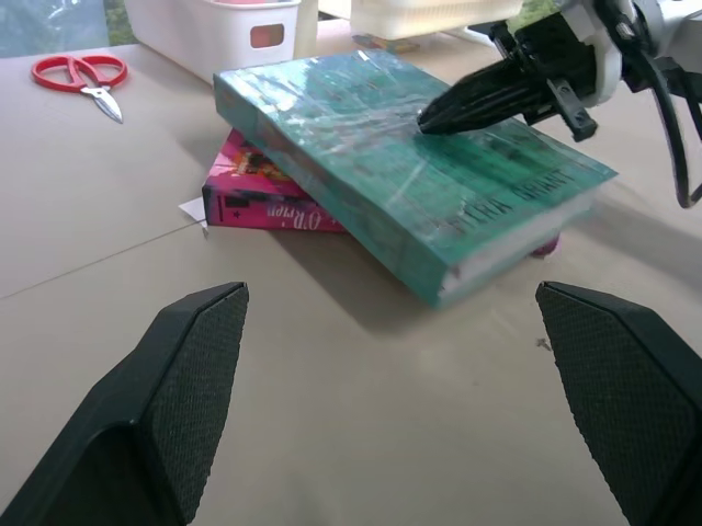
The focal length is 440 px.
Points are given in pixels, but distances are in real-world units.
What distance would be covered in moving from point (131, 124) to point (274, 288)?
9.18 inches

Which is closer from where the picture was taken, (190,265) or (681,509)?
(681,509)

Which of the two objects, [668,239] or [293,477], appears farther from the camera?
[668,239]

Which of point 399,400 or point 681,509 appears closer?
point 681,509

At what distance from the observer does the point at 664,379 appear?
6.2 cm

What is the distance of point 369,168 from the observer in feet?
0.783

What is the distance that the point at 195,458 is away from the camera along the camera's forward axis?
0.070 meters

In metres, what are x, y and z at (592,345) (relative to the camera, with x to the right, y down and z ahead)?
(0.045, 0.015, 0.080)

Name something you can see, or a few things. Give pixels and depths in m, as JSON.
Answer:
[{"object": "pink book", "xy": [258, 186], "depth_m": 0.264}]

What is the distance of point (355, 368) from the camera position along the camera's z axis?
208 mm

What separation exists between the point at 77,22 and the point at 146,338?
831 millimetres

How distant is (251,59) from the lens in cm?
40.8

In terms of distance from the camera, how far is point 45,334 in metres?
0.203

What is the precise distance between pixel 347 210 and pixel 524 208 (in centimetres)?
9.4

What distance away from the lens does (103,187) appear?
29.5cm

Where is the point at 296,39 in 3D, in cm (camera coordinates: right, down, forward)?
(-6.3, -26.5, 50.6)

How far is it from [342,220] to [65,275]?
153mm

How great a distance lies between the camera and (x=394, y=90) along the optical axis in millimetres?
318
